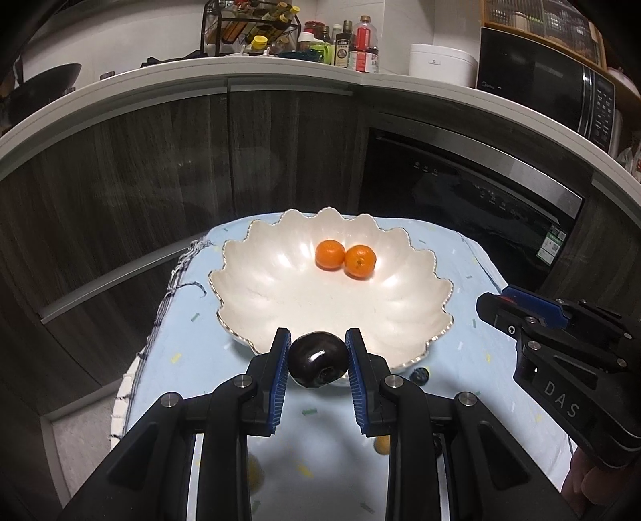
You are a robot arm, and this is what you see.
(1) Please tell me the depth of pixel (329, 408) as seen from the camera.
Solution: 0.219 metres
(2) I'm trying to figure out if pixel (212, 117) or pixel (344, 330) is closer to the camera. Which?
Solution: pixel (344, 330)
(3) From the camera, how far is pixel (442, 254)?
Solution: 0.433 metres
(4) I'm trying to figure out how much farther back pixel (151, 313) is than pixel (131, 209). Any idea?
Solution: 0.147 metres
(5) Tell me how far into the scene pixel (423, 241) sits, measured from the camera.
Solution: 0.463 metres
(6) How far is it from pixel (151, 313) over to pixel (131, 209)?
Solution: 0.280 metres
